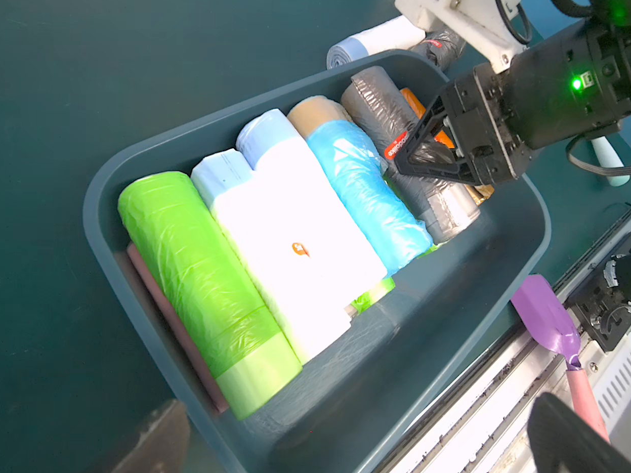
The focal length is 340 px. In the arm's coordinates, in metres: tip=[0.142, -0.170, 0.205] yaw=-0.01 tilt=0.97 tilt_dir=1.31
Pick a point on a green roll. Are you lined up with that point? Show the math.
Green roll: pixel (191, 259)
Where the gripper would land if it went straight down: (265, 395)
Offset right in the image ≈ -0.061 m
Offset up in the image ≈ 0.067 m
Image right, in the arm's axes = (cos(yaw), sin(yaw)) = (cos(-0.01), sin(-0.01)) = (1.000, -0.010)
Image up, in the arm's axes = (-sin(yaw), cos(yaw)) = (0.010, 1.000)
Move = offset right * image right + offset up * image up = -0.061 * (1.000, -0.010) + 0.067 * (0.010, 1.000) = (-0.060, 0.068) m
Target = tip + move = (0.142, -0.170) + (-0.060, 0.068) = (0.082, -0.102) m
Length of the move = sqrt((-0.060)^2 + 0.068^2) = 0.091 m
Lined up (within 0.02 m)? 0.091 >= 0.02, so no
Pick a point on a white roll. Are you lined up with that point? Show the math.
White roll: pixel (248, 208)
Where the gripper would land if it went straight down: (265, 395)
Offset right in the image ≈ -0.034 m
Offset up in the image ≈ 0.104 m
Image right, in the arm's axes = (cos(yaw), sin(yaw)) = (cos(-0.01), sin(-0.01)) = (1.000, -0.010)
Image up, in the arm's axes = (-sin(yaw), cos(yaw)) = (0.010, 1.000)
Move = offset right * image right + offset up * image up = -0.034 * (1.000, -0.010) + 0.104 * (0.010, 1.000) = (-0.033, 0.104) m
Target = tip + move = (0.142, -0.170) + (-0.033, 0.104) = (0.109, -0.066) m
Length of the move = sqrt((-0.033)^2 + 0.104^2) = 0.109 m
Lined up (within 0.02 m)? 0.109 >= 0.02, so no
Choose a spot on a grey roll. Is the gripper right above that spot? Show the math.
Grey roll: pixel (440, 202)
Where the gripper would land if it went straight down: (265, 395)
Offset right in the image ≈ 0.109 m
Offset up in the image ≈ 0.127 m
Image right, in the arm's axes = (cos(yaw), sin(yaw)) = (cos(-0.01), sin(-0.01)) = (1.000, -0.010)
Image up, in the arm's axes = (-sin(yaw), cos(yaw)) = (0.010, 1.000)
Move = offset right * image right + offset up * image up = 0.109 * (1.000, -0.010) + 0.127 * (0.010, 1.000) = (0.110, 0.126) m
Target = tip + move = (0.142, -0.170) + (0.110, 0.126) = (0.252, -0.044) m
Length of the move = sqrt(0.110^2 + 0.126^2) = 0.167 m
Lined up (within 0.02 m)? 0.167 >= 0.02, so no
